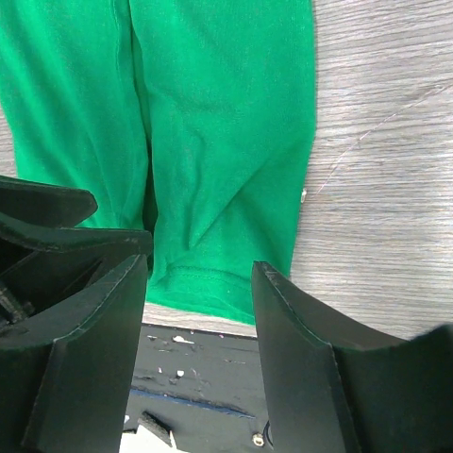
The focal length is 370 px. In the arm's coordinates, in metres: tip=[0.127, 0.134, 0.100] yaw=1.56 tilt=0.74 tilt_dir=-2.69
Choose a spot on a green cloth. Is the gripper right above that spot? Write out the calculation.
Green cloth: at (191, 90)
Where the gripper would land: (250, 229)
Gap right in the picture ≈ -0.038 m
Gap up in the picture ≈ 0.081 m
Picture right, in the arm's axes = (cos(yaw), sin(yaw)) = (cos(1.56), sin(1.56)) = (0.011, 1.000)
Picture up, in the arm's axes = (-sin(yaw), cos(yaw)) = (-1.000, 0.011)
Move = gap right * picture right + gap up * picture up = -0.038 * (0.011, 1.000) + 0.081 * (-1.000, 0.011) = (-0.081, -0.037) m
Target = tip + move = (0.127, 0.134) + (-0.081, -0.037) = (0.046, 0.097) m
Length of the move = sqrt((-0.081)^2 + (-0.037)^2) = 0.089 m
Lined up (within 0.02 m)? 0.089 >= 0.02, so no
